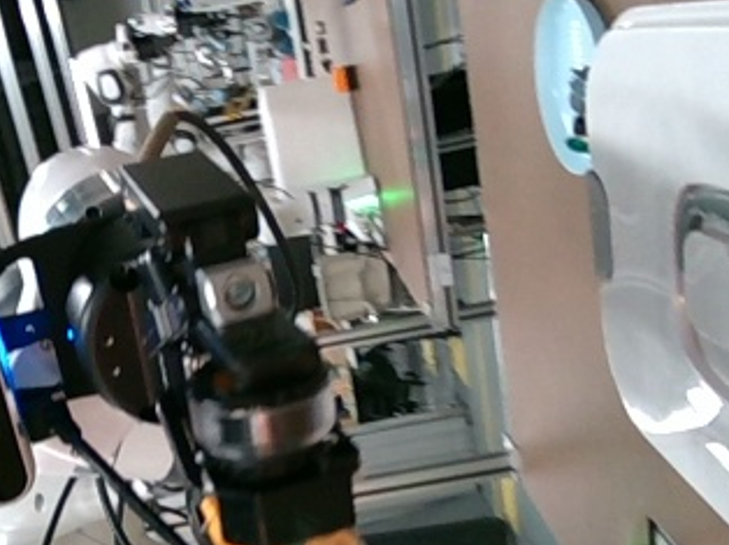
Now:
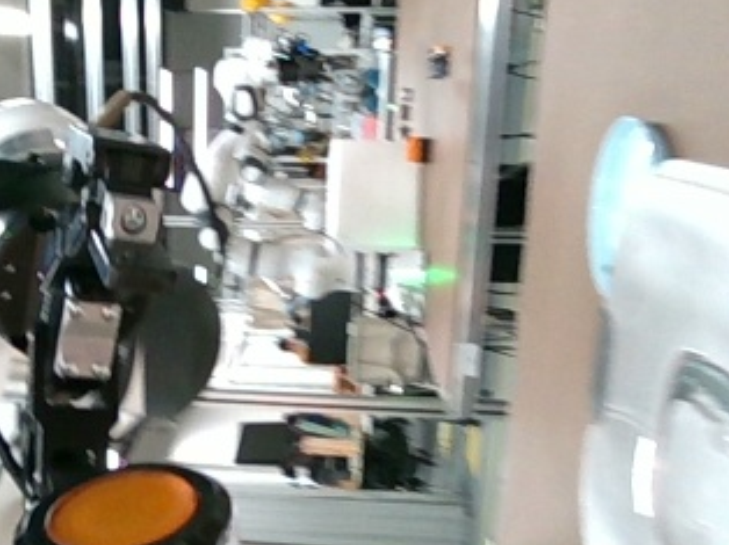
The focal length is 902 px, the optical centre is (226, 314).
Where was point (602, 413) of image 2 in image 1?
[613, 269]
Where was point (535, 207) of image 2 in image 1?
[478, 105]
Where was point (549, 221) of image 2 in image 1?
[496, 114]
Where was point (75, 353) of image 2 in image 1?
moved
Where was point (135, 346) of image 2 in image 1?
moved
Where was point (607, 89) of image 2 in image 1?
out of view
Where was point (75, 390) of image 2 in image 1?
moved
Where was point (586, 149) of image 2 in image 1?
[518, 34]
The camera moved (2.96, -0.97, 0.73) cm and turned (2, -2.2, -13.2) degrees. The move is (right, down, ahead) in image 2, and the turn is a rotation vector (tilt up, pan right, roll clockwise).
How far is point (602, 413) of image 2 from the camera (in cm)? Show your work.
Match in image 1: (613, 269)
Lens distortion: small
Without the rotation = (613, 269) rotated by (-2, 2.2, 13.2) degrees = (651, 395)
Shift in x = 651 - 602 = 49 px
Pixels from centre = 651 - 226 = 425 px
Depth = (focal length * move right - pixels from centre * move ahead) / shift = (902 * 2.96 - 425 * 0.73) / 49 = (2669.92 - 310.25) / 49 = 2359.67 / 49 = 48.2 cm
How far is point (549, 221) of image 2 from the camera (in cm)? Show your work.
Match in image 1: (496, 114)
Lens distortion: small
Without the rotation = (496, 114) rotated by (-2, 2.2, 13.2) degrees = (568, 215)
Shift in x = 568 - 549 = 19 px
Pixels from centre = 568 - 226 = 342 px
Depth = (focal length * move right - pixels from centre * move ahead) / shift = (902 * 2.96 - 342 * 0.73) / 19 = (2669.92 - 249.66) / 19 = 2420.26 / 19 = 127.4 cm
